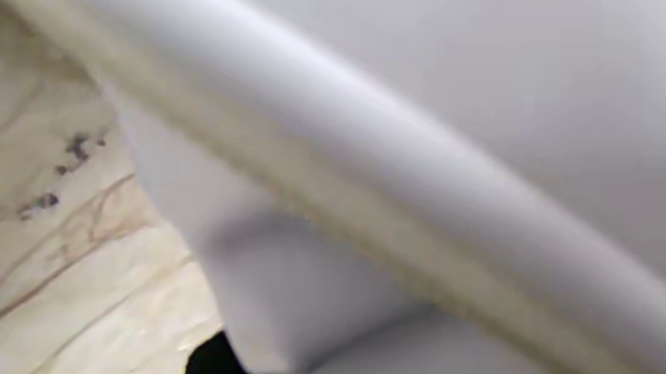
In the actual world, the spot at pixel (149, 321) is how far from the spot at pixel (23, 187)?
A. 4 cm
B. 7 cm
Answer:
B.
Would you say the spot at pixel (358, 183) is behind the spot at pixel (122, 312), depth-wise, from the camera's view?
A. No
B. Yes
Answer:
A.
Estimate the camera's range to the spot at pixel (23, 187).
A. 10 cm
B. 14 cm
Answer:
B.
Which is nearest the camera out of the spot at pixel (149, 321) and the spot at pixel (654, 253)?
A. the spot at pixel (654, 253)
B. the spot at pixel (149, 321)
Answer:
A.
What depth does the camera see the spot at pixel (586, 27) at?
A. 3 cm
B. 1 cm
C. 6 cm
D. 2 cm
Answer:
C.
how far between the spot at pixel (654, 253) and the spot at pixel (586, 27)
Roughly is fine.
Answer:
2 cm
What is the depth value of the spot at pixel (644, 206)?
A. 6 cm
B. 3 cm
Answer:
A.
